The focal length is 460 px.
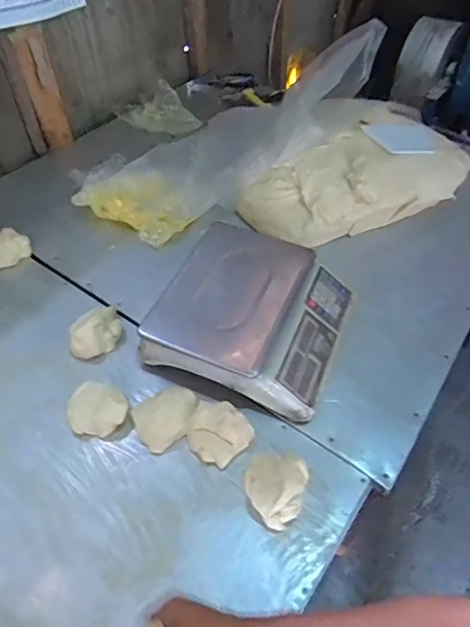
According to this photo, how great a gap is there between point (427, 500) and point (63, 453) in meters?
1.267

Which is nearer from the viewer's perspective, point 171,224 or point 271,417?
point 271,417

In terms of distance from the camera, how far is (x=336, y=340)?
87.7cm

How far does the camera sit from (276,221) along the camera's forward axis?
1098mm

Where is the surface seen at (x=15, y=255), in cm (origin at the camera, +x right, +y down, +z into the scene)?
(-49.7, -13.2, 104.2)

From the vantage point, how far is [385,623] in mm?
404

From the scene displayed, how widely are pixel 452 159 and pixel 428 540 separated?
1142 mm

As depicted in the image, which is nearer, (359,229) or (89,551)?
(89,551)

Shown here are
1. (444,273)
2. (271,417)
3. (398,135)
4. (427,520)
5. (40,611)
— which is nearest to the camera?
(40,611)

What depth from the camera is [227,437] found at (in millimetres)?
737

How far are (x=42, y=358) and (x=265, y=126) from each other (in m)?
0.736

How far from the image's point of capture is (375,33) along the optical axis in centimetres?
122.7

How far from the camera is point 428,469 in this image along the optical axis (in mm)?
1593

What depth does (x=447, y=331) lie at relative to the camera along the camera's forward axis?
3.072ft

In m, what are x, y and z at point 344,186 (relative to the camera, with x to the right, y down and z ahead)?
(0.250, -0.292, 1.055)

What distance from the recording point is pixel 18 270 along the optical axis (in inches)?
40.07

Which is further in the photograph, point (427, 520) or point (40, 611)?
point (427, 520)

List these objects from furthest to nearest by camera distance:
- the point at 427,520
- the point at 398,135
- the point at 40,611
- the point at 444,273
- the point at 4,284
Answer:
the point at 427,520 → the point at 398,135 → the point at 444,273 → the point at 4,284 → the point at 40,611

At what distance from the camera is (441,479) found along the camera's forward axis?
1578mm

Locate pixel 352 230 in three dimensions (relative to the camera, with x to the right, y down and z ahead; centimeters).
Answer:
(27.9, -19.9, 109.5)

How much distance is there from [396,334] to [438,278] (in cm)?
23.3

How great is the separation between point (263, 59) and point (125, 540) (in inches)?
79.43

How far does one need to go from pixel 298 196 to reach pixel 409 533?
1123 mm
